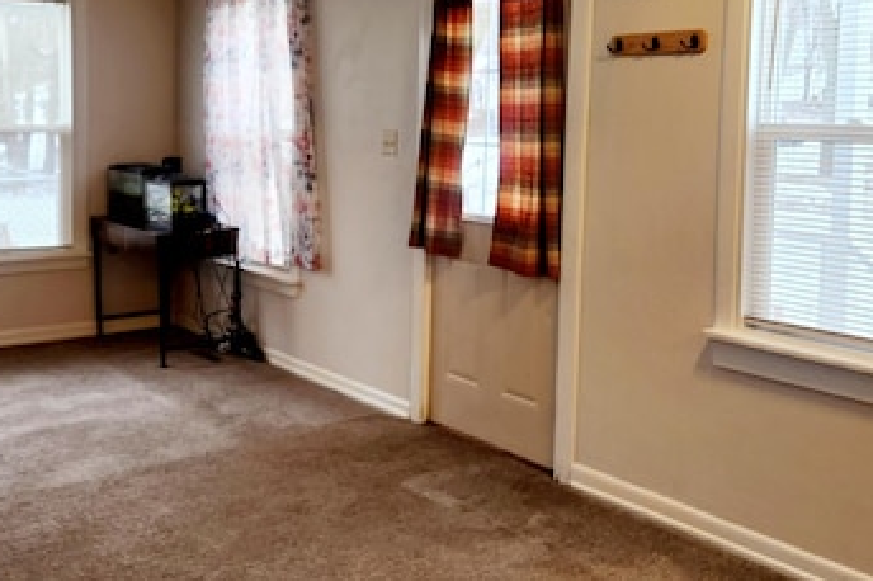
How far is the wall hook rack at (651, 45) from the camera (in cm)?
338.5
